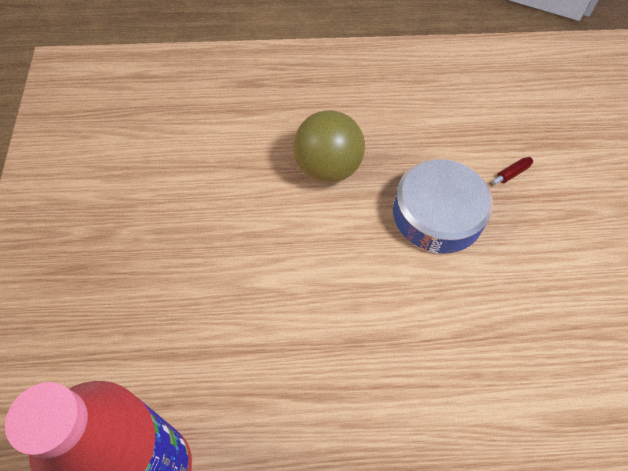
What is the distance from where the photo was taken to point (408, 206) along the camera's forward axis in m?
0.474

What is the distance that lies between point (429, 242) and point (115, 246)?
0.919 feet

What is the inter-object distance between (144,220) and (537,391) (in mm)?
367

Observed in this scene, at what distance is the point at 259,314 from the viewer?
0.460m

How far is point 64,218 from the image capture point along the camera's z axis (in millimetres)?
502

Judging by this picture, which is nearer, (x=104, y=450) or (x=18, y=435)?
(x=18, y=435)

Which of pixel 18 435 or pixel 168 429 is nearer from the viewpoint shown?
pixel 18 435

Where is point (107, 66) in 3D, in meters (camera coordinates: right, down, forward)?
(-0.226, -0.185, 0.596)

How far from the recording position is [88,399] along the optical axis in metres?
0.263

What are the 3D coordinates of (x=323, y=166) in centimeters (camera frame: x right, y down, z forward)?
(0.8, -6.1, 48.1)

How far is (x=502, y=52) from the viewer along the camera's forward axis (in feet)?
2.022

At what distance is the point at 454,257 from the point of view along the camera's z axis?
0.489 m

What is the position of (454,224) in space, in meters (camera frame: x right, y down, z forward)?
(0.120, -0.010, 0.466)

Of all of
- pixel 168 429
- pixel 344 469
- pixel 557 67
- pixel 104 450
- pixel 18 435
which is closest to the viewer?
pixel 18 435

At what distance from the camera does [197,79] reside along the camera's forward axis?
23.17 inches

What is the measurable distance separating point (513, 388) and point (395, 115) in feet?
0.959

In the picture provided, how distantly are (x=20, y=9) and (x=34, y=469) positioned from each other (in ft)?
5.697

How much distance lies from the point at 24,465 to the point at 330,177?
330mm

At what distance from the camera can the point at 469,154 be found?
546 mm

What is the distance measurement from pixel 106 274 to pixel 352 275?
0.216 meters

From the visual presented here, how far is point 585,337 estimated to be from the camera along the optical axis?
455mm

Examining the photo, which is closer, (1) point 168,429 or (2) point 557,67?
(1) point 168,429

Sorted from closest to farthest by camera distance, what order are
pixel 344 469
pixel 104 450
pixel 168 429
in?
pixel 104 450
pixel 168 429
pixel 344 469
